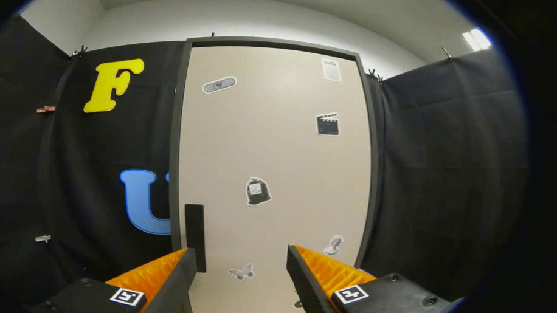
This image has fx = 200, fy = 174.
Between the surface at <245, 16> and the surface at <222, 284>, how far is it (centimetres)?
137.3 centimetres
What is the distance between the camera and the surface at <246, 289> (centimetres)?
30.8 centimetres
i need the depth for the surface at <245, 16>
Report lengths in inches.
35.1 inches
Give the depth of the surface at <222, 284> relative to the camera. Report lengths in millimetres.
298 millimetres
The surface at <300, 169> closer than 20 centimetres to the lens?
no
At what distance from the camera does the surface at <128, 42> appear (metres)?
0.675 metres
